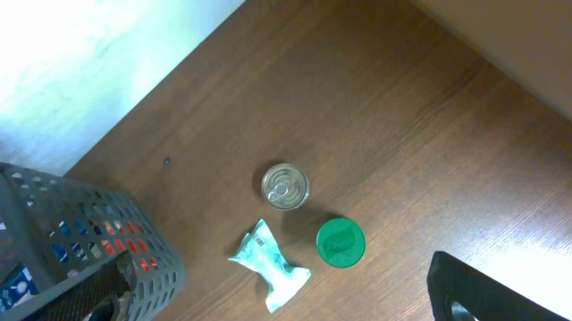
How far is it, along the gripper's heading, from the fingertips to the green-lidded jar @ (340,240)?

Around 23.7 centimeters to go.

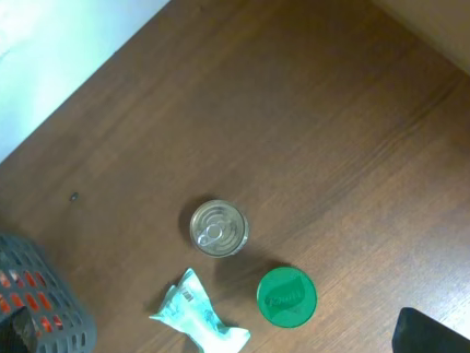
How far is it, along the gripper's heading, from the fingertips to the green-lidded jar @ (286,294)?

Around 23.7 centimeters to go.

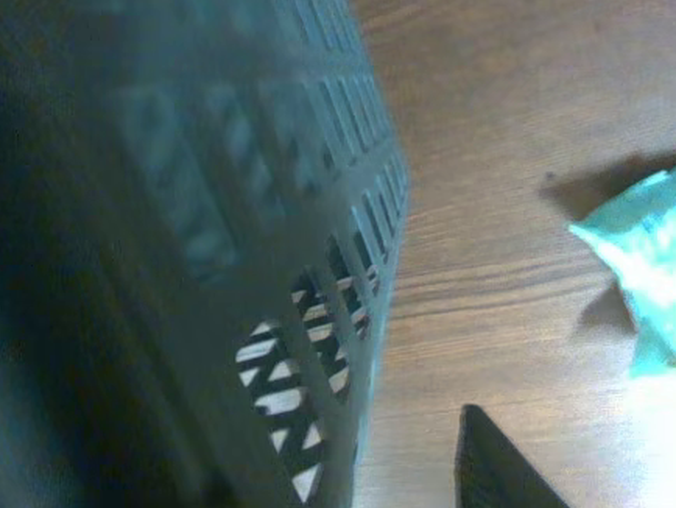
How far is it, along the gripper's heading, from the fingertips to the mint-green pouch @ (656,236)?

Around 15.1 centimeters to go.

